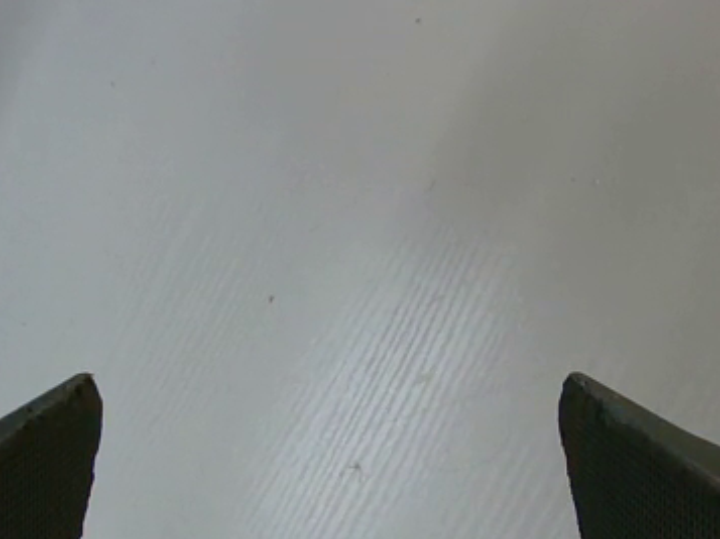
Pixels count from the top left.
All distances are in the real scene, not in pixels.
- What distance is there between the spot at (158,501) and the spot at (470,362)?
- Close to 16.3 cm.
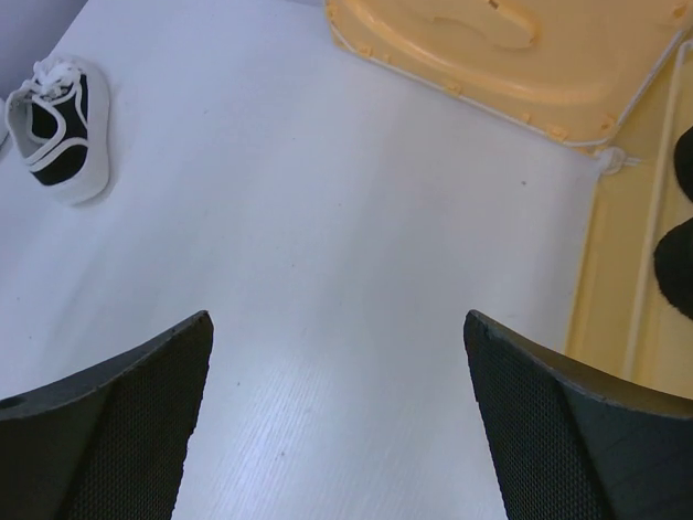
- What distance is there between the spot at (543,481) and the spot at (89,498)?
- Close to 9.1 cm.
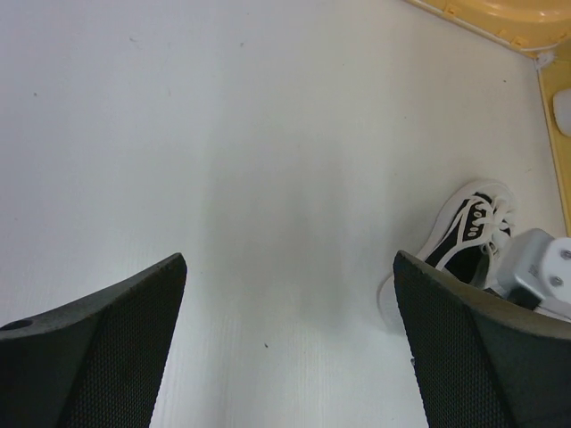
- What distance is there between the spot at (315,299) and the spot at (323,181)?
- Close to 14.5 cm.
